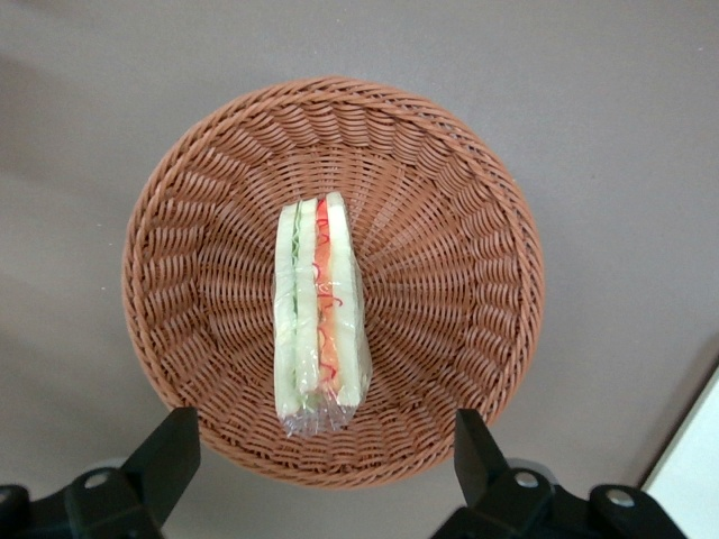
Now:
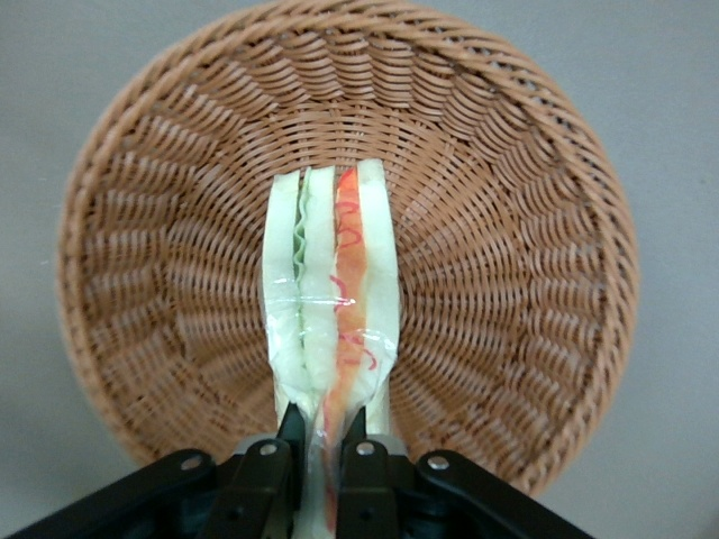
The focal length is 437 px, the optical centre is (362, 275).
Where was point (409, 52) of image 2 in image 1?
[362, 110]
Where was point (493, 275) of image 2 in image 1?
[445, 262]
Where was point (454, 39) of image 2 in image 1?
[391, 100]
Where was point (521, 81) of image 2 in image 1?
[441, 124]
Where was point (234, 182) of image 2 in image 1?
[245, 212]
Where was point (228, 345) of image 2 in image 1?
[250, 337]
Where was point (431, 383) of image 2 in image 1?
[409, 350]
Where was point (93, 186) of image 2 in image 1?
[147, 226]
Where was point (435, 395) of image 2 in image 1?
[413, 359]
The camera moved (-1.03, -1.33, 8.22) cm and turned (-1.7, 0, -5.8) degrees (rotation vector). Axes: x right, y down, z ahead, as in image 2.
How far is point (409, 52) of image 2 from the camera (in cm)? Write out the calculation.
Match in image 1: (362, 110)
Lens distortion: small
With the camera's turn undone = (362, 110) rotated by (1.7, 0, 5.8) degrees = (380, 96)
Shift in y = 96 - 52 = 44 px
Pixels from centre = 96 - 275 = -179 px
Depth = (focal length · move down - pixels from centre · move ahead) / shift = (437 · (-1.33) - (-179) · 8.22) / 44 = (-581.21 - (-1471.38)) / 44 = 890.17 / 44 = 20.2 cm
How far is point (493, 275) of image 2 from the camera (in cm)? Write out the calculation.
Match in image 1: (445, 262)
Lens distortion: small
With the camera's turn undone = (445, 262) rotated by (1.7, 0, 5.8) degrees = (447, 257)
Shift in x = 447 - 493 = -46 px
Pixels from centre = 447 - 362 = 85 px
Depth = (focal length · move right - pixels from centre · move ahead) / shift = (437 · (-1.03) - 85 · 8.22) / (-46) = (-450.11 - 698.7) / (-46) = -1148.81 / (-46) = 25.0 cm
